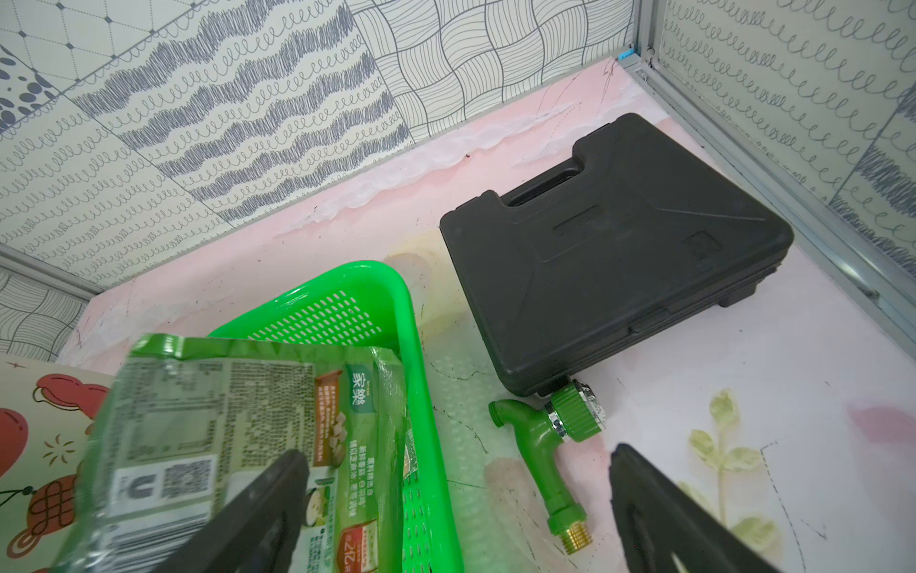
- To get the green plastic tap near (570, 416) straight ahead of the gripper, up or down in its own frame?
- Down
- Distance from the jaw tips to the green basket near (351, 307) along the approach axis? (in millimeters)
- 219 millimeters
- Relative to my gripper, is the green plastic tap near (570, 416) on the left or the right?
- Right
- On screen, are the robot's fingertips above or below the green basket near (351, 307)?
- Below
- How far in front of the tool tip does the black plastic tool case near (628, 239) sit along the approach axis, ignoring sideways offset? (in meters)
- 0.18 meters
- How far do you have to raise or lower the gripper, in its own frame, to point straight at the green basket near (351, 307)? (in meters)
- Down by 0.08 meters
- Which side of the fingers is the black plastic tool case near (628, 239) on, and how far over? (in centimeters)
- Right by 14 centimeters
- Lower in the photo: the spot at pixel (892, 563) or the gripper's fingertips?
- The spot at pixel (892, 563)
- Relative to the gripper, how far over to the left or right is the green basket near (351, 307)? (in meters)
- Left by 0.11 meters
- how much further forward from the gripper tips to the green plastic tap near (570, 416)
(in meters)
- 0.11 meters
